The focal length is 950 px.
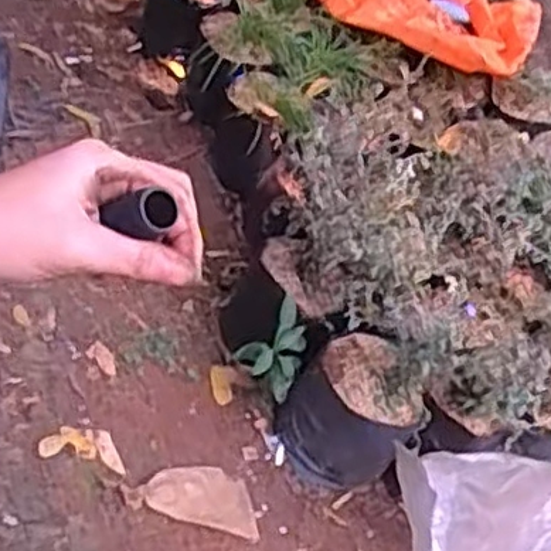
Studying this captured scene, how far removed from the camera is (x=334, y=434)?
4.062 feet

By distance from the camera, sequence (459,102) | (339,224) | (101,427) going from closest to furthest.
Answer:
(101,427) < (339,224) < (459,102)

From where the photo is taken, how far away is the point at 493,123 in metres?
1.662

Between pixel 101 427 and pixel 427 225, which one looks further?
pixel 427 225

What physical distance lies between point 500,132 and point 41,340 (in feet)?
3.001

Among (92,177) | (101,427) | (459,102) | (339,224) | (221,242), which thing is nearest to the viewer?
(92,177)

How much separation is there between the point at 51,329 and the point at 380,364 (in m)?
0.415

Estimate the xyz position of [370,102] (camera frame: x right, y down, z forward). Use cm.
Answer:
(15.8, -28.8, 156.7)

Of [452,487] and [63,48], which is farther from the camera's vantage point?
[63,48]

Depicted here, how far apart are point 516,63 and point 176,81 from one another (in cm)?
62.1

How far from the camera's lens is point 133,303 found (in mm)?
1248

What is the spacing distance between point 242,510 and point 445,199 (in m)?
0.541

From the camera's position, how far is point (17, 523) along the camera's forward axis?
94.4 centimetres

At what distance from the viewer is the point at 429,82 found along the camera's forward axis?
5.612 ft

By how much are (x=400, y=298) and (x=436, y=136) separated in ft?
1.489

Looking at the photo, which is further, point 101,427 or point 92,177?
point 101,427

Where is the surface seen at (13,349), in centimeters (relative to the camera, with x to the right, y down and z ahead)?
(-30.1, 8.4, 109.5)

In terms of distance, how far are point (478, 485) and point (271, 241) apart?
424 mm

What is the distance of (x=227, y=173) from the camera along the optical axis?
1552 millimetres

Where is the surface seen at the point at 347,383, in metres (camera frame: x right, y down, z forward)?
(0.090, 0.134, 1.196)

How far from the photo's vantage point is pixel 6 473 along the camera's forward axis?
98.5 centimetres

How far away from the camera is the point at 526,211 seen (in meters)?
1.419

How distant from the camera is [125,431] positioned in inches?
43.35
